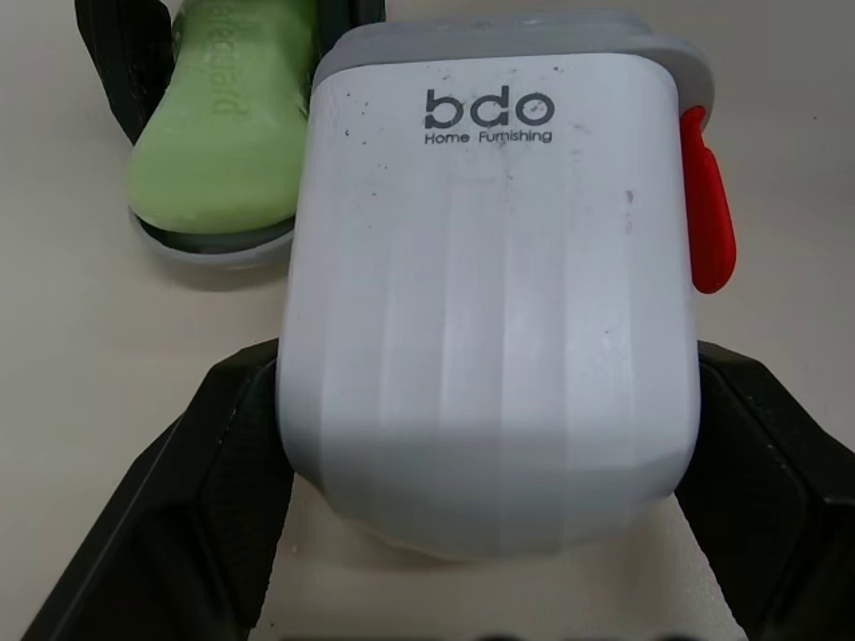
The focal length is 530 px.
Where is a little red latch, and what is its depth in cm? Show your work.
Pixel: (711, 226)
Endpoints: (701, 106), (716, 290)
Apparent span = sqrt((716 - 701)^2 + (290 - 106)^2) = 185 px
Real span: about 3.1 cm
Depth = focal length * real span / apparent span = 530 * 3.1 / 185 = 8.9 cm
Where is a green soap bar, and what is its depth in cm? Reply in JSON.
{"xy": [215, 167], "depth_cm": 12.8}
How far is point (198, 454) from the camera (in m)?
0.061
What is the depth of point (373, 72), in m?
0.084
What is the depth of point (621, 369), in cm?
6.6
